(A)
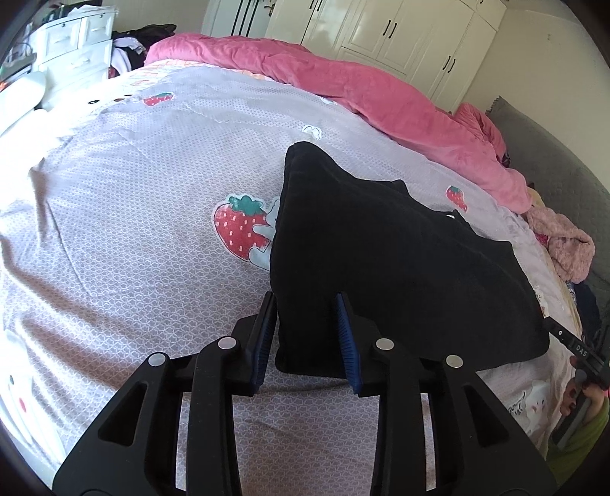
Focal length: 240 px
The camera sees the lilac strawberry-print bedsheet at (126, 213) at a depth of 15.4 centimetres.
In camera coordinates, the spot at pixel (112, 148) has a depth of 19.0 centimetres.
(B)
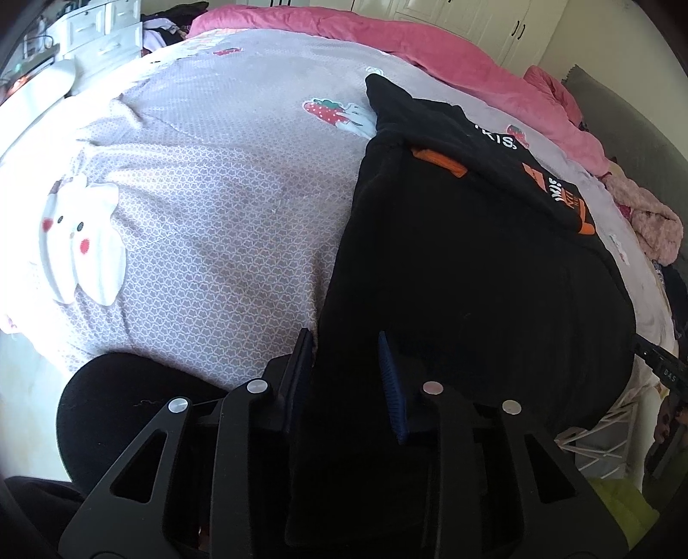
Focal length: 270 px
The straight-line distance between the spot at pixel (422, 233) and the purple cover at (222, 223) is 11.6 centimetres.
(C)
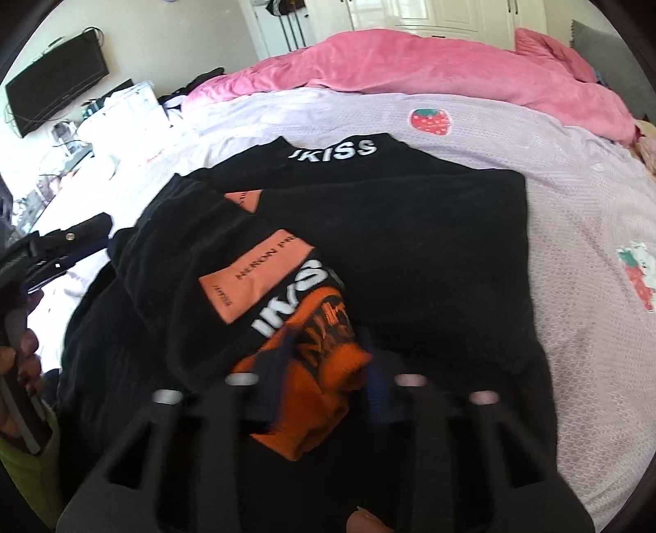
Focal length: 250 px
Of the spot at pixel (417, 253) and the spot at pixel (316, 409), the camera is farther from the spot at pixel (417, 253).
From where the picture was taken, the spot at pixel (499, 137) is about 22.8 centimetres away.
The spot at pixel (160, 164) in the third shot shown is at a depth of 40.3 centimetres.
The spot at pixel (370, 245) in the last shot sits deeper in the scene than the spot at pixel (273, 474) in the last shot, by 7.2 centimetres.
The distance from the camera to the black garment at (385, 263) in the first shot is 18.3 centimetres.
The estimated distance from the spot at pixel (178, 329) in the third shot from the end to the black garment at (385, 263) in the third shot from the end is 15.8 centimetres.
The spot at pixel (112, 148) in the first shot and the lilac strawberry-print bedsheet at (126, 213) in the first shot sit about 12.0 centimetres from each other.
